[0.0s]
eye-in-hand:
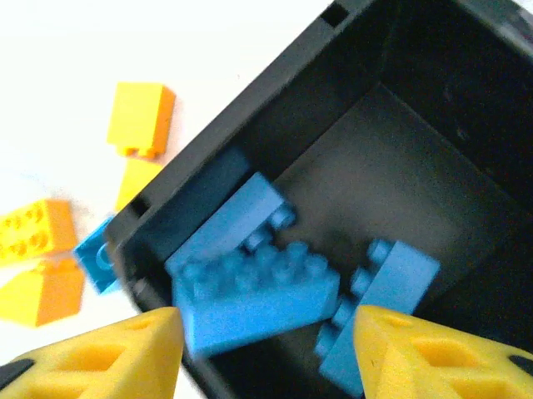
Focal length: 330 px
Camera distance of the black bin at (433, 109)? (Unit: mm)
Approximately 152 mm
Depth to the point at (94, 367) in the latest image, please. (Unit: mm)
Approximately 72 mm
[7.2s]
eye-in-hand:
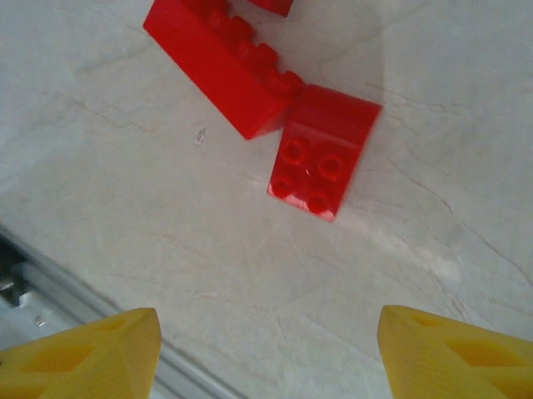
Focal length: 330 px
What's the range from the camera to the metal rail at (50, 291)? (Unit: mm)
Approximately 303 mm
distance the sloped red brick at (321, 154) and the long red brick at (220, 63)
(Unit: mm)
Approximately 50 mm
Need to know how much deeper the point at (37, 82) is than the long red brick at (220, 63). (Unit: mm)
Approximately 94 mm
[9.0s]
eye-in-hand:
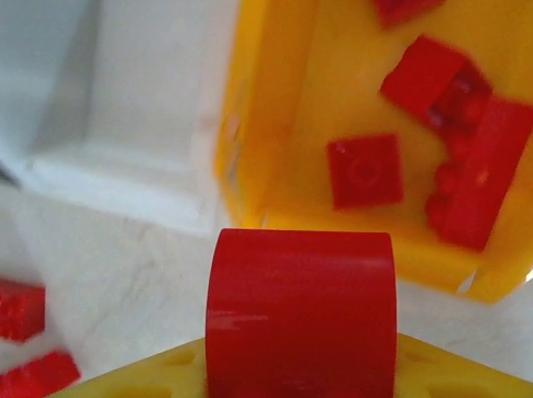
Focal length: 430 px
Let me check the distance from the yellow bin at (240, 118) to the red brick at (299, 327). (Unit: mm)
Approximately 96 mm
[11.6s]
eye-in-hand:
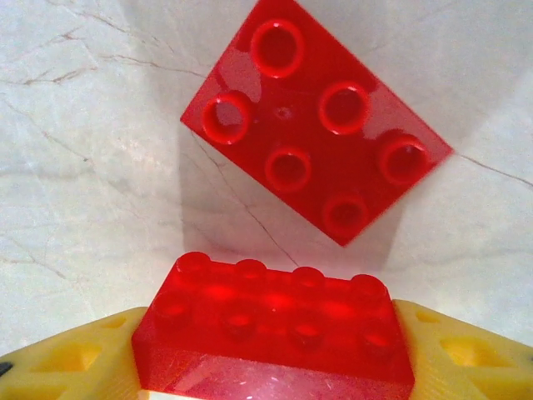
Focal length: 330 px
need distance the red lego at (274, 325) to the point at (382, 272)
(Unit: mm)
Approximately 44 mm
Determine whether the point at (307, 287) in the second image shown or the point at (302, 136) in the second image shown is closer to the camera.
The point at (302, 136) in the second image shown
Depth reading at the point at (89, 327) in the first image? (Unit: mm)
Approximately 202 mm
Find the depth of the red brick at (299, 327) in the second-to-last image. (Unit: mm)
Approximately 70 mm
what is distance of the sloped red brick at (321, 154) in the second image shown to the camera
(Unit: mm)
Approximately 125 mm
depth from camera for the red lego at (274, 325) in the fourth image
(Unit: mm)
Approximately 75 mm
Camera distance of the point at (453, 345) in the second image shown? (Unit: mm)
Approximately 68 mm
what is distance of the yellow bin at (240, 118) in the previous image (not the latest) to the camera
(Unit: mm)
Approximately 152 mm
